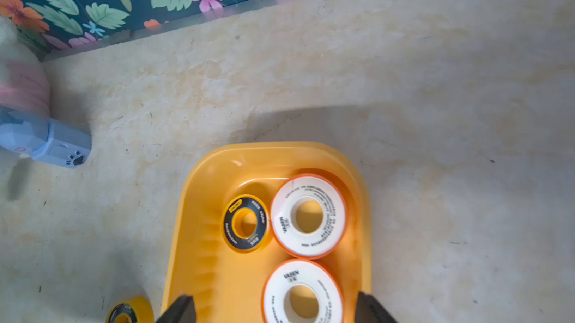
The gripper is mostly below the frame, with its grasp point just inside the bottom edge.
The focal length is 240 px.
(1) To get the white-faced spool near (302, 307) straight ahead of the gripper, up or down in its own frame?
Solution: It's down in the gripper's frame.
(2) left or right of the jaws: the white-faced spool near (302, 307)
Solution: That's right.
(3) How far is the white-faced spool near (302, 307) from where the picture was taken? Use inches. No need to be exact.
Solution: Close to 9 inches.
